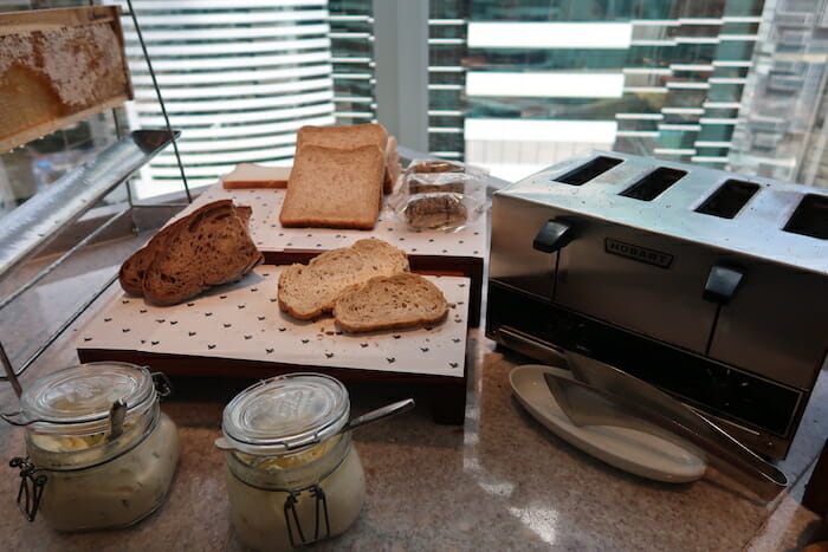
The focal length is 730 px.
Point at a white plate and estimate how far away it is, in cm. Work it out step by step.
Position in the image: (606, 437)
Opposite edges: (509, 378), (693, 480)
Span in the image = √((693 − 509)² + (480 − 378)²) = 210 px
True span ≈ 17.2 cm
Depth = focal length × true span ÷ span in the image = 730 × 17.2 ÷ 210 = 59.8 cm
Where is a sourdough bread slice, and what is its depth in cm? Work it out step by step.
Position in the image: (153, 247)
Opposite edges: (118, 278), (248, 206)
Span in the image = √((248 − 118)² + (278 − 206)²) = 149 px
True span ≈ 14.4 cm
Depth = focal length × true span ÷ span in the image = 730 × 14.4 ÷ 149 = 70.6 cm
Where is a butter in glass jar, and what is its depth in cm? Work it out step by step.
Position in the image: (95, 447)
Opposite edges: (78, 530), (112, 362)
Span in the image = √((112 − 78)² + (530 − 362)²) = 171 px
True span ≈ 12.3 cm
Depth = focal length × true span ÷ span in the image = 730 × 12.3 ÷ 171 = 52.5 cm
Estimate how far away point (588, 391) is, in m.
0.610
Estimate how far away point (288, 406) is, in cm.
51.1
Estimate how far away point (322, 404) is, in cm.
50.7
